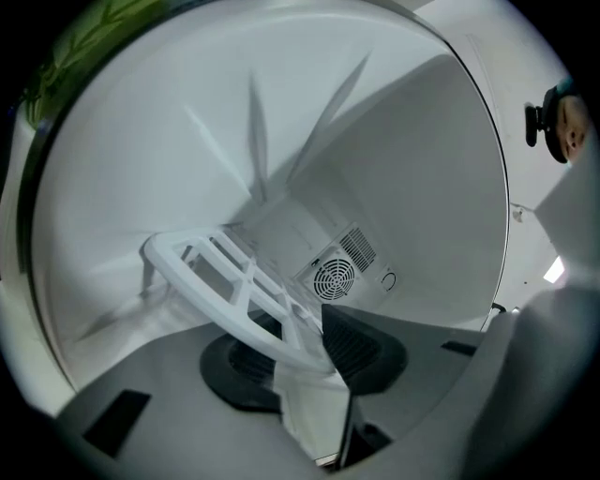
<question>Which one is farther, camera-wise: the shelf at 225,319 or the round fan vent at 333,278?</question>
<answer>the round fan vent</answer>
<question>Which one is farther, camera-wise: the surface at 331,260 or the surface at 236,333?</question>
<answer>the surface at 331,260</answer>
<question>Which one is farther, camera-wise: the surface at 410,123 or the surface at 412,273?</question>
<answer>the surface at 412,273</answer>
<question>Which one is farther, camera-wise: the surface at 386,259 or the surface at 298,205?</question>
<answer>the surface at 386,259</answer>
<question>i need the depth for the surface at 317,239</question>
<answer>approximately 23.0 cm</answer>
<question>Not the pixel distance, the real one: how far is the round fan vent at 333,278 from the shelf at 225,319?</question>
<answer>approximately 22.1 cm</answer>
